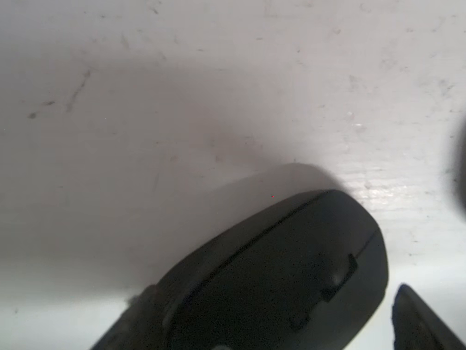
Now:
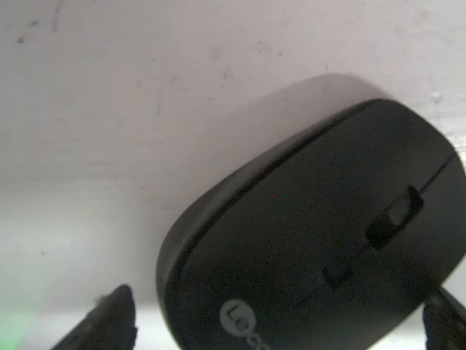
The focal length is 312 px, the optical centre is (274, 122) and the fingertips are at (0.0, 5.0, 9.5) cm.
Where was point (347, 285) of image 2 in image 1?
[305, 329]
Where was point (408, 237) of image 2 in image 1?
[347, 291]
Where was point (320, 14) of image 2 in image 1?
[293, 121]
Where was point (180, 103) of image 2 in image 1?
[175, 178]
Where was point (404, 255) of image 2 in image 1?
[343, 304]
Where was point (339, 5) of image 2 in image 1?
[307, 116]
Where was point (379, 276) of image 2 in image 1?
[327, 320]
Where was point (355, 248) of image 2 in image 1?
[311, 301]
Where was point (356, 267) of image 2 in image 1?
[312, 315]
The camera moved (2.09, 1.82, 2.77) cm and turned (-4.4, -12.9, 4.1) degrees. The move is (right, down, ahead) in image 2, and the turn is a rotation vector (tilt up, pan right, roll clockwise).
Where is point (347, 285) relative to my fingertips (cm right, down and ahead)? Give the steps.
Same point in image 1: (305, 329)
Lens distortion: small
With the camera's turn undone = (305, 329) rotated by (4.4, 12.9, -4.1) degrees = (390, 301)
Parallax in x = 390 − 347 = 43 px
Pixels from centre = 390 − 274 = 116 px
Depth = (focal length × move right − pixels from centre × move ahead) / parallax = (312 × 2.09 − 116 × 2.77) / 43 = (652.08 − 321.32) / 43 = 330.76 / 43 = 7.7 cm
Right of the camera ≈ 1.8 cm
Down from the camera ≈ 3.8 cm
Offset = (right, down, depth) − fingertips = (1.8, 3.8, 7.7) − (0.0, 5.0, 9.5) = (1.8, -1.2, -1.8) cm
Would closing now pinch that exact spot? no
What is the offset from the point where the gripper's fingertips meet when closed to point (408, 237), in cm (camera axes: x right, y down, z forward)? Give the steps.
Same point in image 1: (347, 291)
Lens distortion: small, but non-square pixels can throw off triangulation
Estimated depth ≈ 8.2 cm
Right of the camera ≈ 3.5 cm
Down from the camera ≈ 2.8 cm
Offset = (right, down, depth) − fingertips = (3.5, 2.8, 8.2) − (0.0, 5.0, 9.5) = (3.5, -2.2, -1.3) cm
Would closing now pinch that exact spot? no
